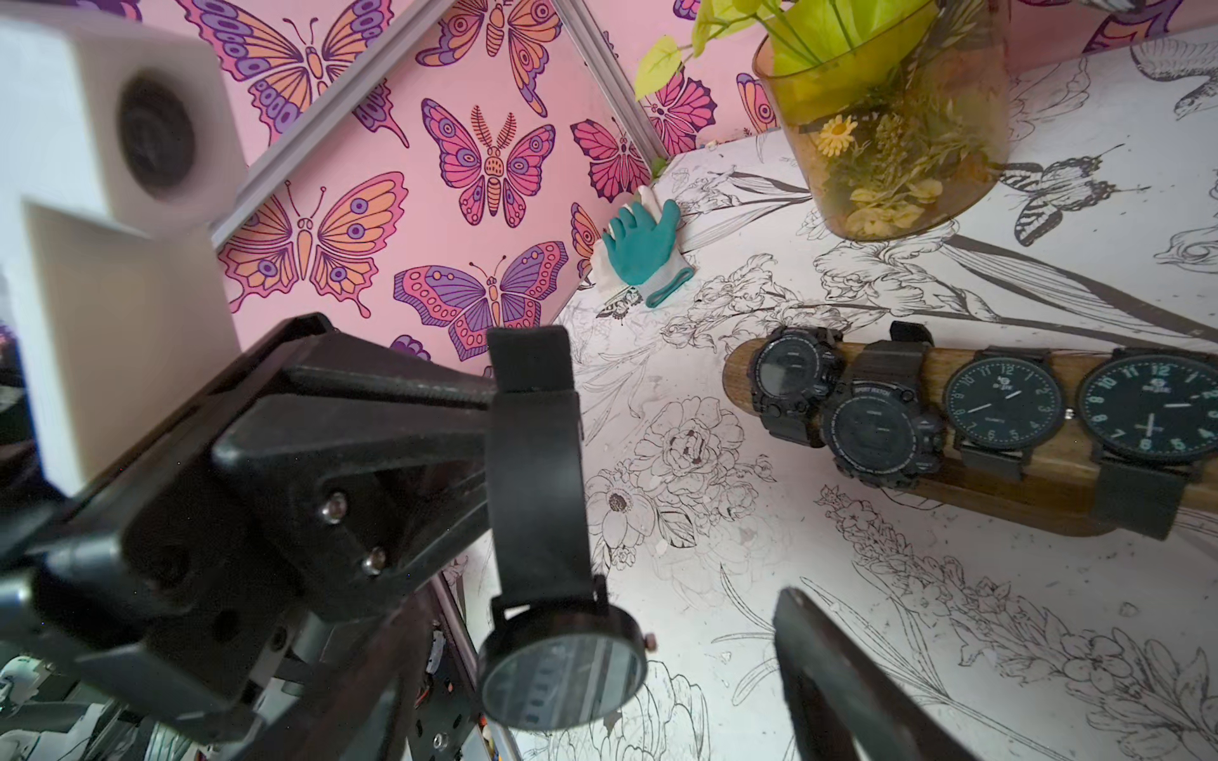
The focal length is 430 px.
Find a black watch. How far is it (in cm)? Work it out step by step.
Pixel: (797, 366)
Endpoints: (778, 437), (805, 328)
Apparent size = sqrt((805 - 778)**2 + (437 - 328)**2) = 112 px
Physical size ~ 6.4 cm
Distance = focal length * physical size / apparent size = 430 * 6.4 / 112 = 24.6 cm
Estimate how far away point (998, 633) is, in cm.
21.3
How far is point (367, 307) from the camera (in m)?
0.621
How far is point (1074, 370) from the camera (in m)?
0.181
